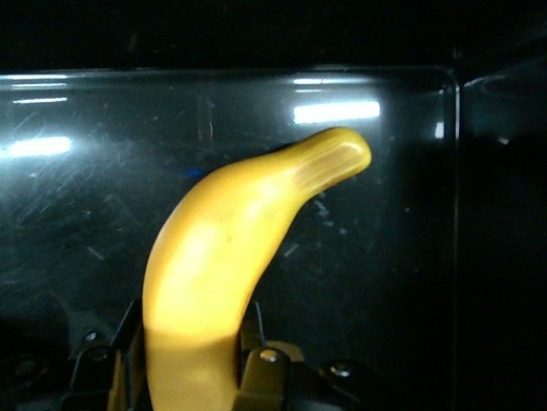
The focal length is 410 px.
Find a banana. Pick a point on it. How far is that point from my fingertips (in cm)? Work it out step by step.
Where the fingertips would meet: at (194, 340), depth: about 16.4 cm
Banana: at (212, 250), depth: about 12.5 cm
Forward = object depth - fingertip depth = 12.5 - 16.4 = -3.9 cm
Right of the fingertips: about 0.8 cm
Down from the fingertips: about -4.3 cm
Distance = sqrt(forward^2 + right^2 + down^2) = sqrt((-3.9)^2 + 0.8^2 + (-4.3)^2) = 5.9 cm
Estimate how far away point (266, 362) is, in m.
0.12
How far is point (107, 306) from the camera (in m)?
0.16
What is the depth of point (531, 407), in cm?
13.8
